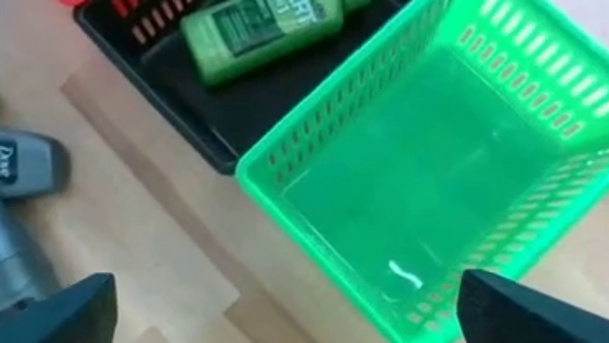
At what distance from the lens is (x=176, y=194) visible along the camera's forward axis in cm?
28.0

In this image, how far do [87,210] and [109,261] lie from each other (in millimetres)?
30

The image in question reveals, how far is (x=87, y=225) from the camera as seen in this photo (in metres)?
0.274

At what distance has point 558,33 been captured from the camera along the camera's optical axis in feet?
0.812

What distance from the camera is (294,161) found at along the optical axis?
0.261 meters

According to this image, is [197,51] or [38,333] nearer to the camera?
[38,333]

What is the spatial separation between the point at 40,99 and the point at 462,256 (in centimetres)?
24.2

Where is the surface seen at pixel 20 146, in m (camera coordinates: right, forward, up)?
(-0.144, 0.259, 0.013)

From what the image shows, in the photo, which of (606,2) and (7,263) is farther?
(606,2)

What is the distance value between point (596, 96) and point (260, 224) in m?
0.166

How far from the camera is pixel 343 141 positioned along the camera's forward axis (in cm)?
28.6

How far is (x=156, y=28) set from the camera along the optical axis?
0.949ft

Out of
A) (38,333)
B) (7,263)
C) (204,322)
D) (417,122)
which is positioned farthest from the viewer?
(417,122)

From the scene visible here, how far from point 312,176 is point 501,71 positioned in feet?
0.355

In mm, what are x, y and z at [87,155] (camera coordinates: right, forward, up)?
(-118, 283, 9)

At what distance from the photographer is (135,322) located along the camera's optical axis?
263mm

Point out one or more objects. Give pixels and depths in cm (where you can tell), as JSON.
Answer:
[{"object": "black basket", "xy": [156, 74]}, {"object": "green basket", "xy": [581, 107], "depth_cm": 26.6}]

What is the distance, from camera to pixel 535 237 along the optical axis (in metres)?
0.230
